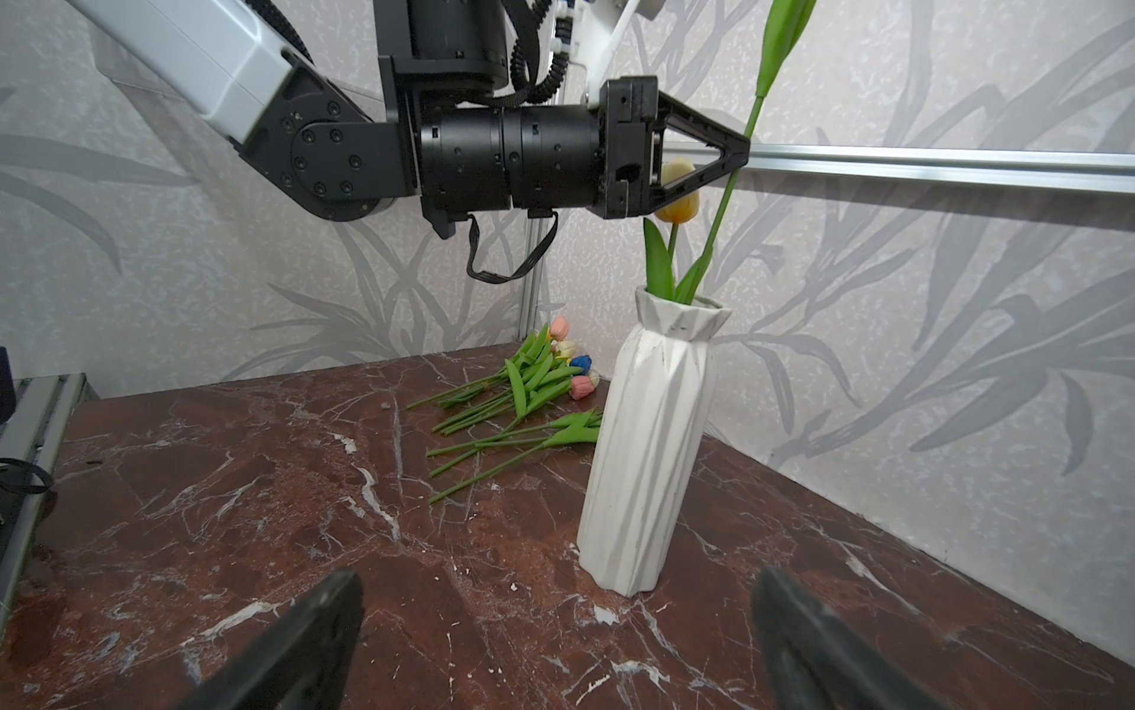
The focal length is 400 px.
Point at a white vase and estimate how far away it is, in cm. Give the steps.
Position in the image: (651, 442)
Edge pixels: (610, 589), (683, 304)
Span in pixels = √((683 − 610)² + (589 − 304)²) = 294 px
Actual span ≈ 23.8 cm
Distance = focal length × actual span ÷ span in pixels = 400 × 23.8 ÷ 294 = 32.4 cm
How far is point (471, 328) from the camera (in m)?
0.904
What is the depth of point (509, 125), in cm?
23.3
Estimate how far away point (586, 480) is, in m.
0.486
